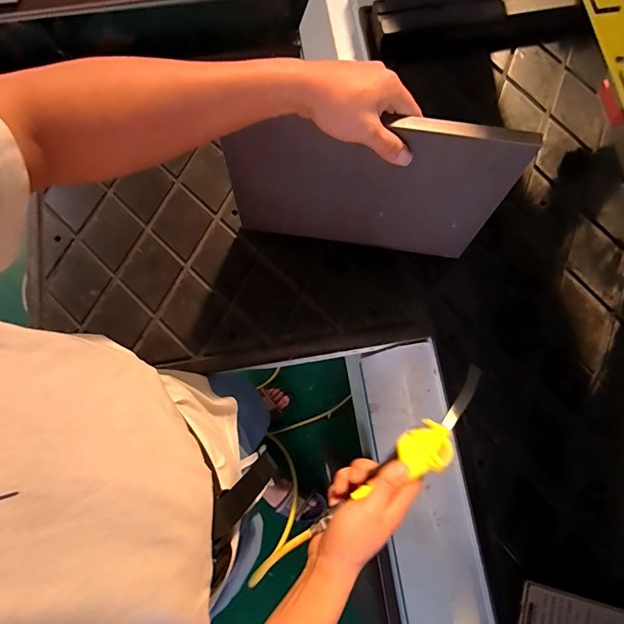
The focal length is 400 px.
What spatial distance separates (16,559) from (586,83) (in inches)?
36.84

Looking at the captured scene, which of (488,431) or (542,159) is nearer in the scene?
(488,431)

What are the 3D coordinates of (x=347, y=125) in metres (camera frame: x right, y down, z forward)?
(0.035, -0.185, 0.400)

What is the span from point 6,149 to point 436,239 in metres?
0.51

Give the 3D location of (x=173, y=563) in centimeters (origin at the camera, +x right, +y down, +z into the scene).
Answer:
(-10.4, 19.0, 30.5)

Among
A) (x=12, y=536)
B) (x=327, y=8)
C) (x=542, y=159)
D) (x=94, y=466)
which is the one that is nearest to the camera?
(x=12, y=536)

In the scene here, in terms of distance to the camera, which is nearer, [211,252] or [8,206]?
[8,206]

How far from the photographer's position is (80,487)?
23.6 cm

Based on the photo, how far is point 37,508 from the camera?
20.6cm

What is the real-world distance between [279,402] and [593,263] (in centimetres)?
104.6

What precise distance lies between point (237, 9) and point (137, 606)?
1.91 metres

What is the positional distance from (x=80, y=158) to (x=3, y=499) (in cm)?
25.6

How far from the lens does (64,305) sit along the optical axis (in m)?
0.62

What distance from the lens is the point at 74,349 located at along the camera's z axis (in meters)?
0.32

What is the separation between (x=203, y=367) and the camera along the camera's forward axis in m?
0.61

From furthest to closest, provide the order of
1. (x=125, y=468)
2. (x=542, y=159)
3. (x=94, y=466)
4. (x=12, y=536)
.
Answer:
(x=542, y=159)
(x=125, y=468)
(x=94, y=466)
(x=12, y=536)

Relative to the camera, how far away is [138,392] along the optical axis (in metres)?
0.36

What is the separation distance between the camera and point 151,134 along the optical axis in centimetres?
34.0

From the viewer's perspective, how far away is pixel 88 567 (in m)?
0.22

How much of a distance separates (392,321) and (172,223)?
0.39 metres

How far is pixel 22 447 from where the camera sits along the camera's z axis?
0.689 feet

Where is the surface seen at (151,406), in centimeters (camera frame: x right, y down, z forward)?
(-14.4, 8.5, 36.3)
